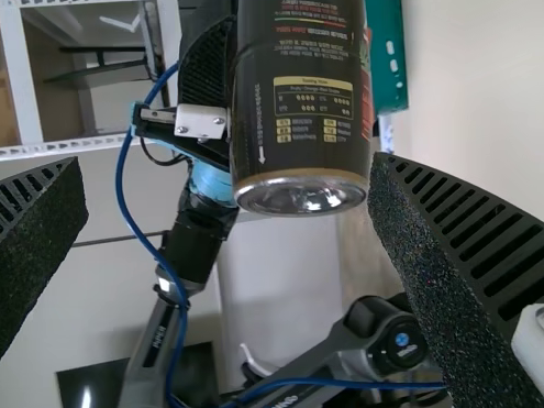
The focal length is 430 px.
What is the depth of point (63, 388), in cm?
215.5
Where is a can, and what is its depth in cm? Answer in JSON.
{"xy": [301, 100], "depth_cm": 17.3}
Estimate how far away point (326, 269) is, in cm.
295.1
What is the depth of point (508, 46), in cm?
41.5
